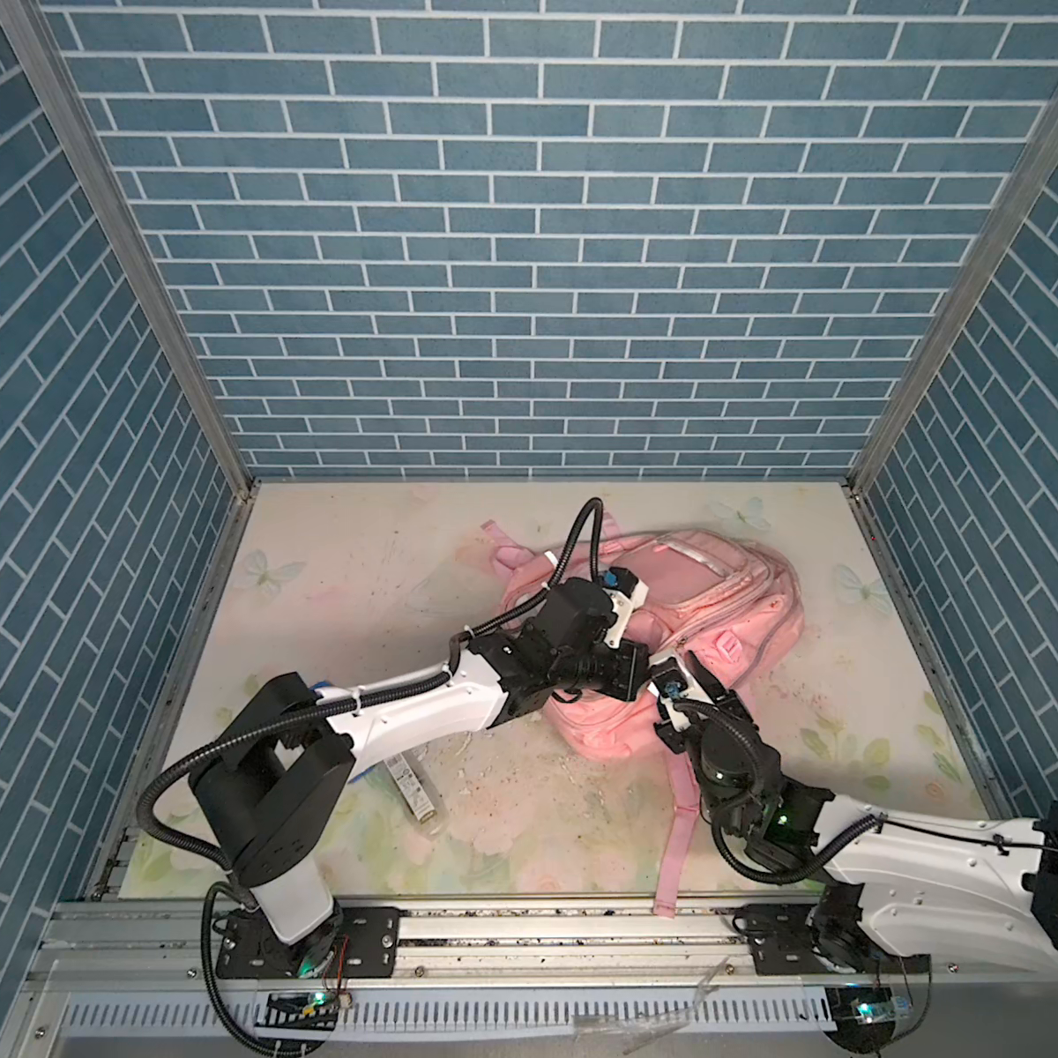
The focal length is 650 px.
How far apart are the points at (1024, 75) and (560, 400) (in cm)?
71.3
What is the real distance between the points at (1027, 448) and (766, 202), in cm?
47.8
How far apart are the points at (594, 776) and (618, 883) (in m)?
0.134
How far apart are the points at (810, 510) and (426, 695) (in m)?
0.934
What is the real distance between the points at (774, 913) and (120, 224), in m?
1.214
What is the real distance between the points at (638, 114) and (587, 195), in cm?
11.1
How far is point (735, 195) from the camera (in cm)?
87.1
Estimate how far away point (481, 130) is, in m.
0.808
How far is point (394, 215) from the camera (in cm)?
88.6
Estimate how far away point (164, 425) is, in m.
1.024
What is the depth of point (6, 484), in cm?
69.9
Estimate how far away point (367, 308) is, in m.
0.997
